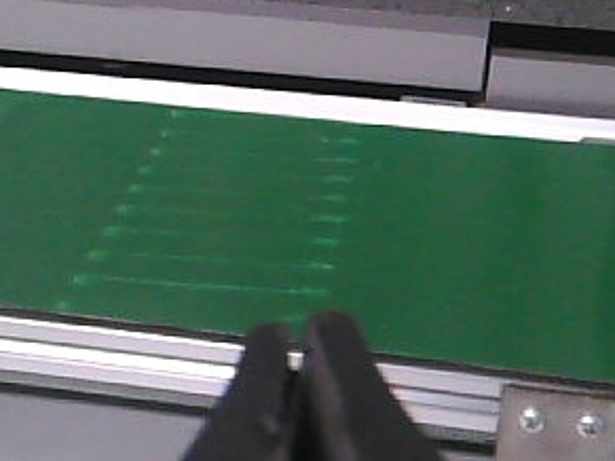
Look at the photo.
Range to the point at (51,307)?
about 320 millimetres
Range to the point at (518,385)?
about 301 millimetres
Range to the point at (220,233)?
about 357 millimetres
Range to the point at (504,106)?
about 619 millimetres
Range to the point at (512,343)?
about 312 millimetres
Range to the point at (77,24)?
about 625 millimetres
